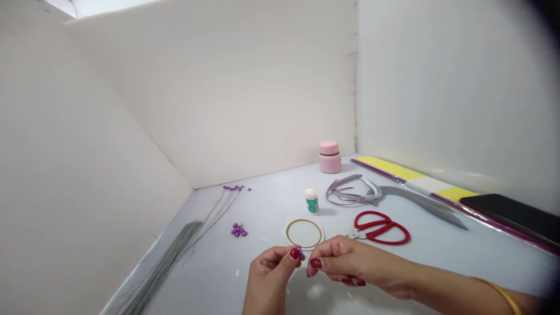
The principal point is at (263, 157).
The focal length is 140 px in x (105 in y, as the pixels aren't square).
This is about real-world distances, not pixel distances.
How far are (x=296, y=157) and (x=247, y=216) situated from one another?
79.4 cm

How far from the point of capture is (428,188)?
37.7cm

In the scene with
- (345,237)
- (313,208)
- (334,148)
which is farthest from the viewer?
(334,148)

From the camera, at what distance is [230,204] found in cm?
49.3

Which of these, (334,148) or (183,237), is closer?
(183,237)

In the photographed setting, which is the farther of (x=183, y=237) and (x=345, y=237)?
(x=183, y=237)

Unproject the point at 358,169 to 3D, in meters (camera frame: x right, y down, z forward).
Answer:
(0.374, 0.063, 0.536)

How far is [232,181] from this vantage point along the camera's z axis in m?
0.635

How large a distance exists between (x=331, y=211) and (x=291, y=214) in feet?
0.352

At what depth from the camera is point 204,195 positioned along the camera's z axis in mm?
575

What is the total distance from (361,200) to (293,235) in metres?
0.221

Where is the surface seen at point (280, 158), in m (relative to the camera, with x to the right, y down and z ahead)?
(0.143, 0.009, 1.119)

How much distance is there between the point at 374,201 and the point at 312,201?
0.186 m

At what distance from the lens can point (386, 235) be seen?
0.287 metres

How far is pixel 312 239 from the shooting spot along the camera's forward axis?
1.015ft

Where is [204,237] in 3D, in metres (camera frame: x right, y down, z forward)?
(-0.162, 0.293, 0.375)

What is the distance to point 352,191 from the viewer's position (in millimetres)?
433

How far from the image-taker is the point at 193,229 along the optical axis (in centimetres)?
41.0

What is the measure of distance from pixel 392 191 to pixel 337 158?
20.2 centimetres

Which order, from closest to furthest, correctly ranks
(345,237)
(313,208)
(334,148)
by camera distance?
(345,237) < (313,208) < (334,148)

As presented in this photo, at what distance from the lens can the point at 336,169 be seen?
53.9 cm

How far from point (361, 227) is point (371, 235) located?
0.027m
